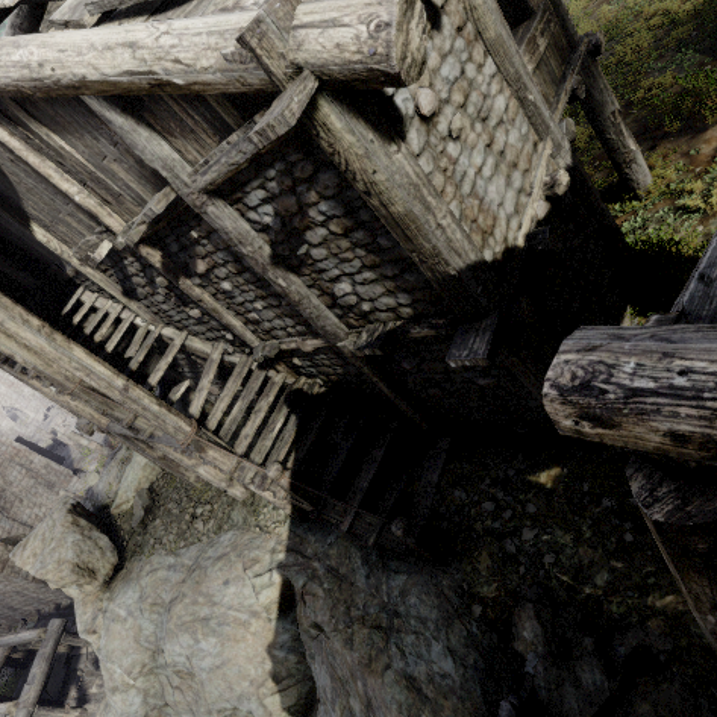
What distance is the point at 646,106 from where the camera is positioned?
10809 millimetres

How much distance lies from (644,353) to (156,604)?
43.7 ft

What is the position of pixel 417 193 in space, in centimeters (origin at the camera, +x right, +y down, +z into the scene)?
(52, -148, 453)

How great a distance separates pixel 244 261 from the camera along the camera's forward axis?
6.83 metres

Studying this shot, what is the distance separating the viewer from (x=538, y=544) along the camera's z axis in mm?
6729

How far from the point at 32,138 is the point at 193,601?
31.5ft

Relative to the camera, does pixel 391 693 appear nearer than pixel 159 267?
Yes

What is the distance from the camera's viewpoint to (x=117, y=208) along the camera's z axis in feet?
23.3

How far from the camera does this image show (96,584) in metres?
12.7

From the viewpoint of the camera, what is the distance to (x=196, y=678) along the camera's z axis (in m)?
10.5

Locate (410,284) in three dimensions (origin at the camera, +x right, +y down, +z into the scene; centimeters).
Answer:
(57, -84, 569)

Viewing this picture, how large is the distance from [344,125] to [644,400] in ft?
11.5

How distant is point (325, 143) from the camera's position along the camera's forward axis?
4305 mm

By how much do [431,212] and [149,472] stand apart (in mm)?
14005

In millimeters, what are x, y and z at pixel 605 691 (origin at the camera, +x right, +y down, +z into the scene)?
(2671, 3641, 5279)

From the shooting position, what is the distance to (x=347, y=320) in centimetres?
686

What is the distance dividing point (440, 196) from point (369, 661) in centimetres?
666

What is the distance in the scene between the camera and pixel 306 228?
18.4 ft

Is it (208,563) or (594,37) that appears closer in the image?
(594,37)

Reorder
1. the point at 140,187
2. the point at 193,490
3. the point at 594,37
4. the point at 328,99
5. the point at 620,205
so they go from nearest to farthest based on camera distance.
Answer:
the point at 328,99 → the point at 140,187 → the point at 594,37 → the point at 620,205 → the point at 193,490

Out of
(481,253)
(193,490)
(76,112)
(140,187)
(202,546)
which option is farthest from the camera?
(193,490)

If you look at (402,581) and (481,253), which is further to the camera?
(402,581)

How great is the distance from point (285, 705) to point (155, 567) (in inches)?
208
